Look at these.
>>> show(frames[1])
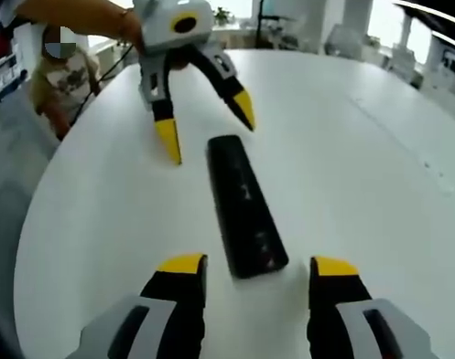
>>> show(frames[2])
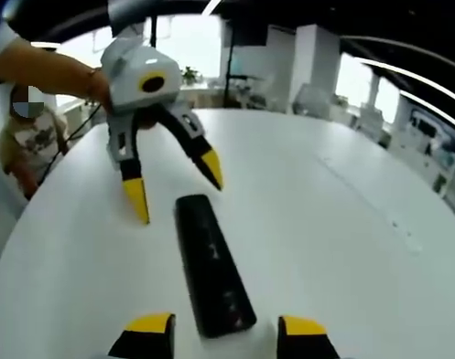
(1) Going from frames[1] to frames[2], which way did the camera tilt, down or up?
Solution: up
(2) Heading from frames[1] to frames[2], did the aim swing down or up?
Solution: up
